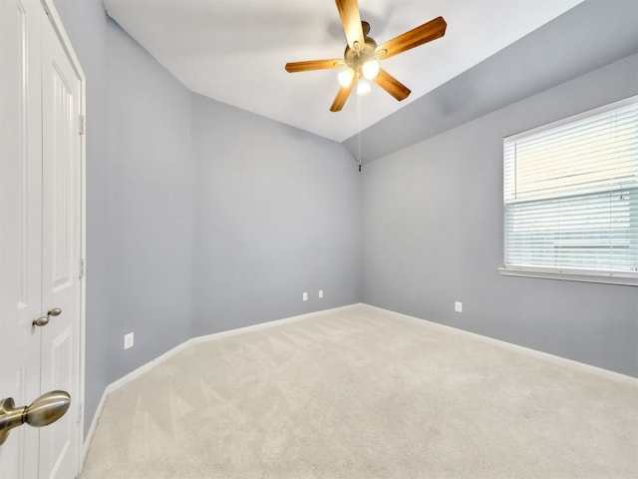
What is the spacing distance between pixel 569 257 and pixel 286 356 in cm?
285

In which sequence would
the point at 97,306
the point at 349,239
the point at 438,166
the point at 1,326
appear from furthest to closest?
the point at 349,239 → the point at 438,166 → the point at 97,306 → the point at 1,326

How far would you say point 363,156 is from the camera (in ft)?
13.7

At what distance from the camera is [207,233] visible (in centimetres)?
287

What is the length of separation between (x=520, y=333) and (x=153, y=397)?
340cm

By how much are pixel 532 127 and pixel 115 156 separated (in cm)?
385

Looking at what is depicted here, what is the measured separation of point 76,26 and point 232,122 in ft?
6.07

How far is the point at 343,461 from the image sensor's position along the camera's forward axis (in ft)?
4.22

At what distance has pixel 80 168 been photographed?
1247 millimetres

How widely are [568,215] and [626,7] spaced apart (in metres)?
1.51

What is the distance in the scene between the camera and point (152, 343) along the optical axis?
7.43 feet

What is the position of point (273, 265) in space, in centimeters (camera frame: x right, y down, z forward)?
(-63, 37, 338)

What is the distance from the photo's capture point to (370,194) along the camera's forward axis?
4.22 metres

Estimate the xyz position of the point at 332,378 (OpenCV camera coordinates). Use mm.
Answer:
(113, 1171, 2062)

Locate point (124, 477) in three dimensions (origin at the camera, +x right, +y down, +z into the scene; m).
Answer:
(-0.95, 1.16, 1.20)

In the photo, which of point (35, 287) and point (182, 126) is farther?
point (182, 126)

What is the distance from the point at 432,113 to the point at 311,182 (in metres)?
1.82

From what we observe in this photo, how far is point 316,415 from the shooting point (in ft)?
5.30

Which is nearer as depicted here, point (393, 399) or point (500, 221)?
point (393, 399)

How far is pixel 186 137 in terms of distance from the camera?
2713 millimetres

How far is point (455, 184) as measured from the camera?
310 cm

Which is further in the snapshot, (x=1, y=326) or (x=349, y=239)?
(x=349, y=239)

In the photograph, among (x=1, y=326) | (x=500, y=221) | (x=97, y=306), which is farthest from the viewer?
(x=500, y=221)
